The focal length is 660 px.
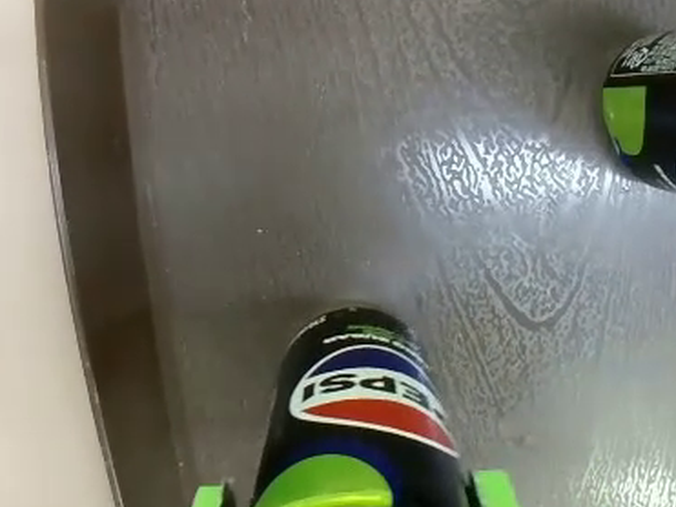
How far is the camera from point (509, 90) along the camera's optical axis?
0.669ft

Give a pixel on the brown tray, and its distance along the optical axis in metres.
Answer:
(307, 137), 0.207 metres

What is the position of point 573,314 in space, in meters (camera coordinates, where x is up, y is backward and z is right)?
(-0.020, -0.223, 0.083)

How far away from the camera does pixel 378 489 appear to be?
4.29 inches

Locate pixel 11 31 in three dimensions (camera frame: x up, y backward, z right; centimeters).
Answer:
(7.7, -19.6, -10.9)

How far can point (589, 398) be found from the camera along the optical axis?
0.231 m

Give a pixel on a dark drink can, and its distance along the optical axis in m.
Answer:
[359, 486], 0.110 m

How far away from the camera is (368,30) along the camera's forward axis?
7.84 inches

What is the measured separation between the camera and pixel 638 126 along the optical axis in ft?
0.578

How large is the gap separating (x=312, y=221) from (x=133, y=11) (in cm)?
9.0

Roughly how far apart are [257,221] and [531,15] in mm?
111

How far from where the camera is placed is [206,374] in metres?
0.226

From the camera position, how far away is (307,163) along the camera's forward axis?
209 millimetres

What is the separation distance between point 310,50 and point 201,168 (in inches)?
2.01

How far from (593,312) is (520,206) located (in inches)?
1.90

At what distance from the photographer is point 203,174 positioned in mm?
209
